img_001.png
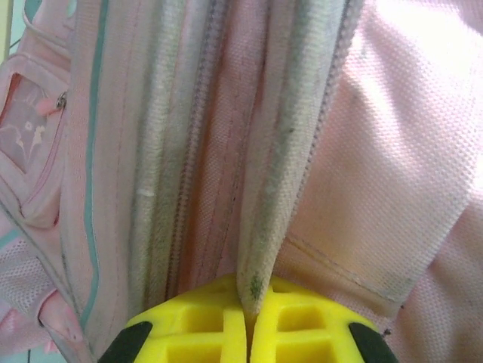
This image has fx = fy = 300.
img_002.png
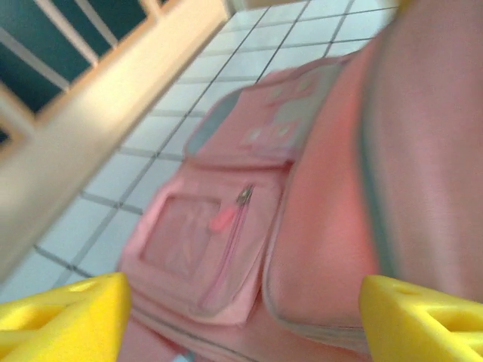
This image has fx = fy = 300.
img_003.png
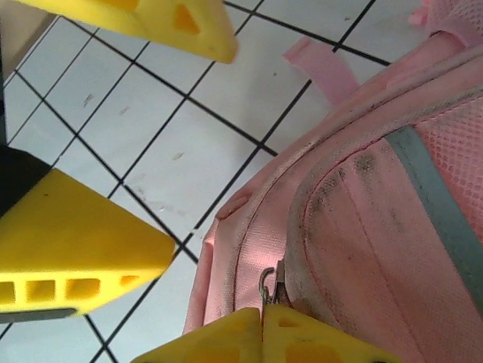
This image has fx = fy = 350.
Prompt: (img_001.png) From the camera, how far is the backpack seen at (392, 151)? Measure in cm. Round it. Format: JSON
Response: {"result_cm": 7}

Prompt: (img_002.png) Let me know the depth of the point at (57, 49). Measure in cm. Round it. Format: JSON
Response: {"result_cm": 47}

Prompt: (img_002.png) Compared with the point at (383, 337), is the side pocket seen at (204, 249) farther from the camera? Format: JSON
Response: {"result": true}

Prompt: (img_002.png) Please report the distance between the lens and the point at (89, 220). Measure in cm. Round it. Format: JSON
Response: {"result_cm": 43}

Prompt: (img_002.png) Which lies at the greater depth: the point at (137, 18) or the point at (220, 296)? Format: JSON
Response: {"result": "point at (137, 18)"}

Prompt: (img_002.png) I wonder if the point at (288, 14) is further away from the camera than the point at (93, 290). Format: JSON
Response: {"result": true}

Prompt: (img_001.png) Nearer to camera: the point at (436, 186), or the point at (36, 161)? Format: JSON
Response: {"result": "point at (436, 186)"}

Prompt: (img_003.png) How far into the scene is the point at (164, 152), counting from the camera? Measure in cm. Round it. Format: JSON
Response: {"result_cm": 32}

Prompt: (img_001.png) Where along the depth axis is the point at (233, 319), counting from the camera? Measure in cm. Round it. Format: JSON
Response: {"result_cm": 7}

